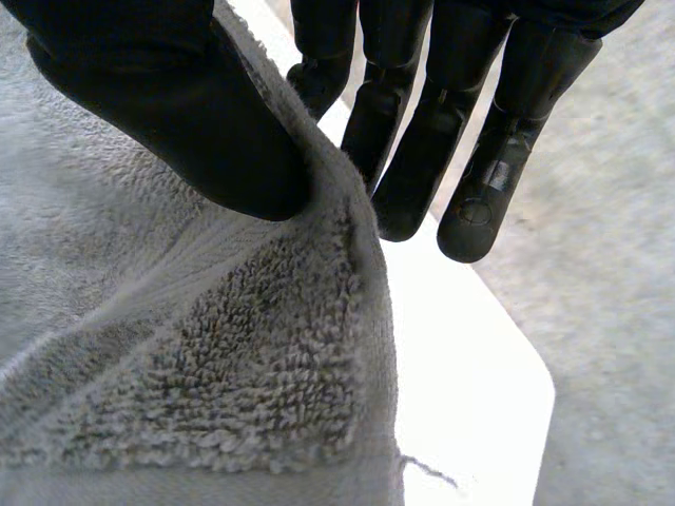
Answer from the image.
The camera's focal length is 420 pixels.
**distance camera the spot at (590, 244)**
56.7 centimeters

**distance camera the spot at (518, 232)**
61.6 centimeters

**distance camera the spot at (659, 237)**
52.2 centimeters

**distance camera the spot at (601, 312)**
58.6 centimeters

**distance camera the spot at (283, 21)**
72.1 centimeters

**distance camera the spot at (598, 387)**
62.0 centimeters

